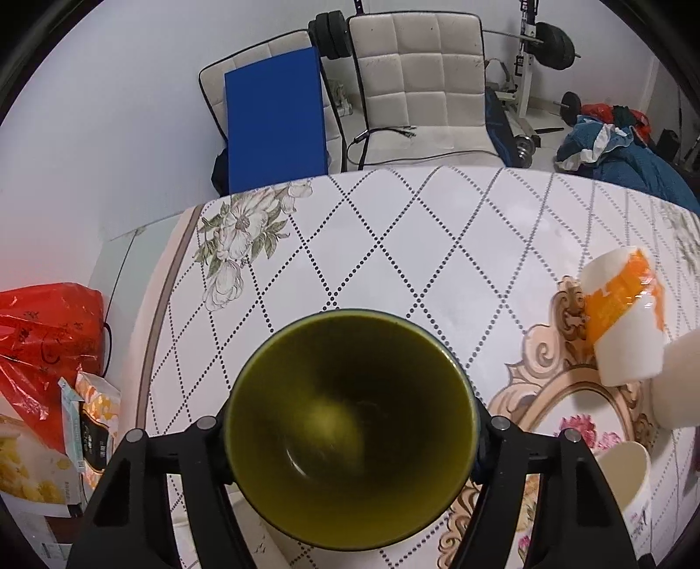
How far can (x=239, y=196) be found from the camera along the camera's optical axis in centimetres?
29.1

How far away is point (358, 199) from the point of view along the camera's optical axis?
24.7 centimetres

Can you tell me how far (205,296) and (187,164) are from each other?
2.085ft

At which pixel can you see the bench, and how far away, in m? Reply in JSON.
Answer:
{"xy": [393, 228], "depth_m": 0.226}

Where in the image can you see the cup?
(350,433)

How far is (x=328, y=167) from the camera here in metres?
0.677

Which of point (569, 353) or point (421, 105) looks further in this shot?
point (421, 105)

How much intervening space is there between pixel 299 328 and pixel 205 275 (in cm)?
21.9

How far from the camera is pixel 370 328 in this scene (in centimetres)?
9.0

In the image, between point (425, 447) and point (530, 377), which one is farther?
point (530, 377)

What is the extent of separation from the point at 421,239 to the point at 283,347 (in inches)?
6.55

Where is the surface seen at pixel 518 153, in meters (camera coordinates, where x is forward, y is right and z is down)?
(0.965, 0.792, -0.679)

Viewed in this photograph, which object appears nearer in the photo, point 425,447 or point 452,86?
point 425,447

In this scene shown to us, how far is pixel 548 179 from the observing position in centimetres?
21.5

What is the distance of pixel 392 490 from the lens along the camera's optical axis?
8.3cm

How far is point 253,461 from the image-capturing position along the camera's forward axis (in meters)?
0.075

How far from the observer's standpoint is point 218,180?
73.2 centimetres

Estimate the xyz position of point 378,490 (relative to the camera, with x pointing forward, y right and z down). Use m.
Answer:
(0.087, 0.011, 0.078)

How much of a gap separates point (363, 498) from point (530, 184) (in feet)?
0.976
